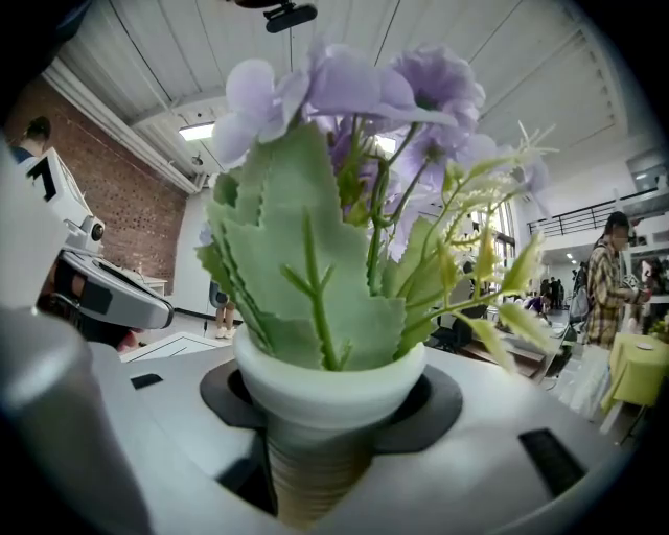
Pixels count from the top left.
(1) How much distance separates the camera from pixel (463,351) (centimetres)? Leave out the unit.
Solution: 170.8
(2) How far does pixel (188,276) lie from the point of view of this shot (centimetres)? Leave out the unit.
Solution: 254.5
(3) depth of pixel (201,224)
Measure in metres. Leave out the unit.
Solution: 2.642
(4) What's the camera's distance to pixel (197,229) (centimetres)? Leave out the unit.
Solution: 262.2
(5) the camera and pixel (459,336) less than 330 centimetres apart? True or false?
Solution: true
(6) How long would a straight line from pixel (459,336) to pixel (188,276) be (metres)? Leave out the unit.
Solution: 4.865
